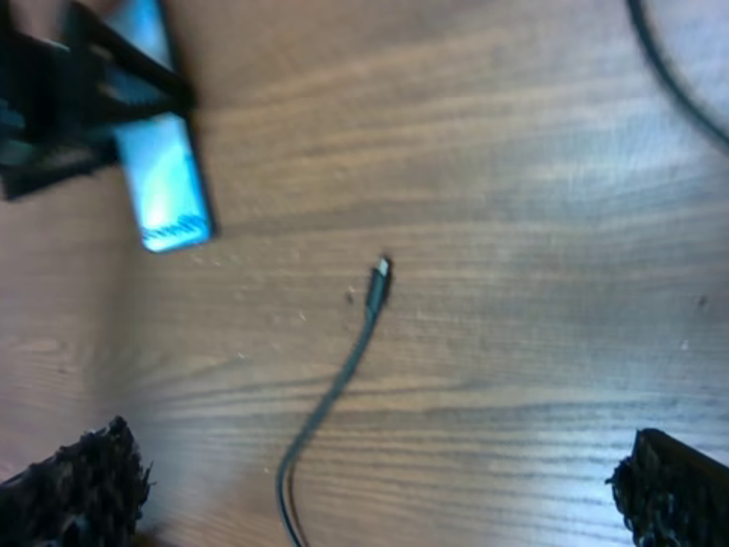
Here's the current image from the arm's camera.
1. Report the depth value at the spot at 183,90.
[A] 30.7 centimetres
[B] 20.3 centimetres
[A]
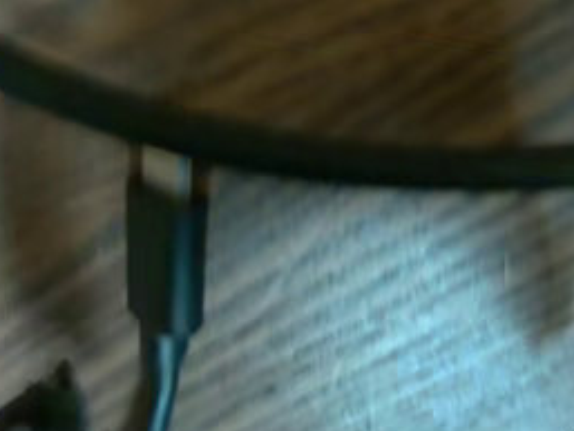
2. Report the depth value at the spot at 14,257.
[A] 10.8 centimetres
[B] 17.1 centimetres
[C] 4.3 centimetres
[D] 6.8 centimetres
[A]
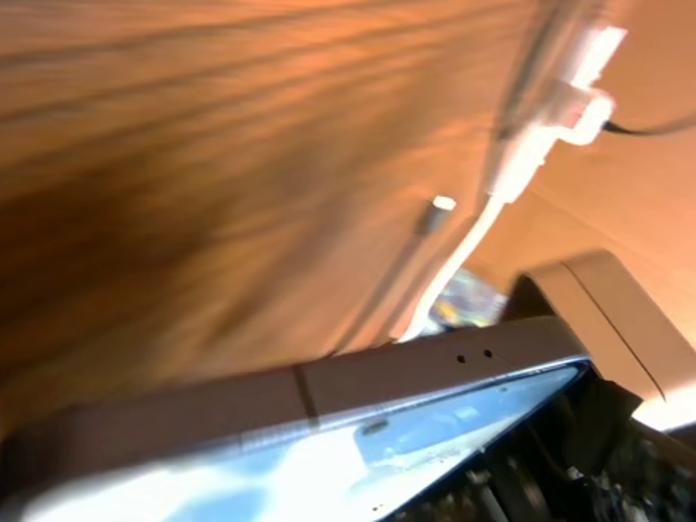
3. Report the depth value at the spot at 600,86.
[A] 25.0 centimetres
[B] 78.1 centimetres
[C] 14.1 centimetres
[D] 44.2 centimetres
[B]
